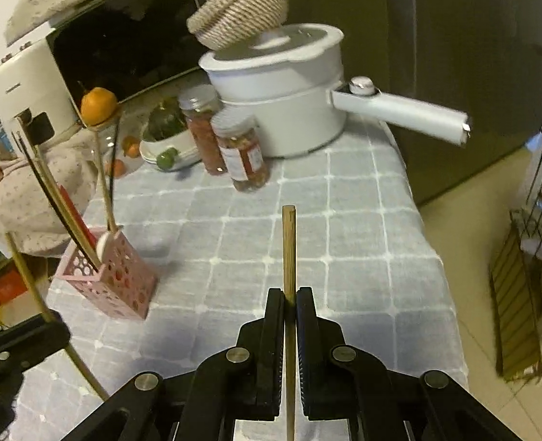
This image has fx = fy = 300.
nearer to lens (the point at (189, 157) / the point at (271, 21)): the point at (271, 21)
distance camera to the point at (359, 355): 7.6 cm
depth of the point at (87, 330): 33.9 cm
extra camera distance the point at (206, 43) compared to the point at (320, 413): 35.2 cm
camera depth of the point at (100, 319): 34.9 cm
